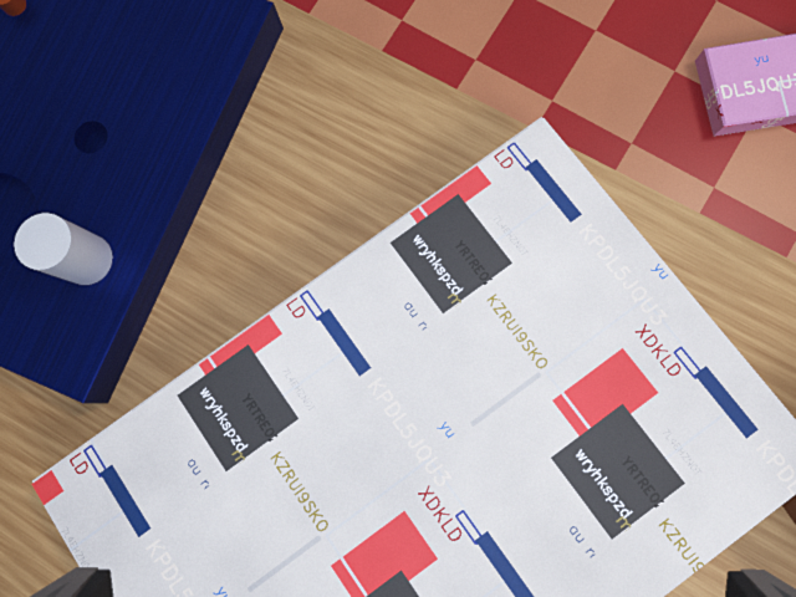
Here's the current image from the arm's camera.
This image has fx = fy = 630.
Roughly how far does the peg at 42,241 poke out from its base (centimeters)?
2.9

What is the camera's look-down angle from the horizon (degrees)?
80

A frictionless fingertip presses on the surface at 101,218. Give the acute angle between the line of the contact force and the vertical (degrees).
0

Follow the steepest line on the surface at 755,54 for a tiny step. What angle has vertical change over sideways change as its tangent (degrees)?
0

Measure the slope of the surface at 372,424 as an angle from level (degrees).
0

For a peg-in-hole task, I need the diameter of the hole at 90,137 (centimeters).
1.4

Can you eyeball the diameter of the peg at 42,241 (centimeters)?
2.0

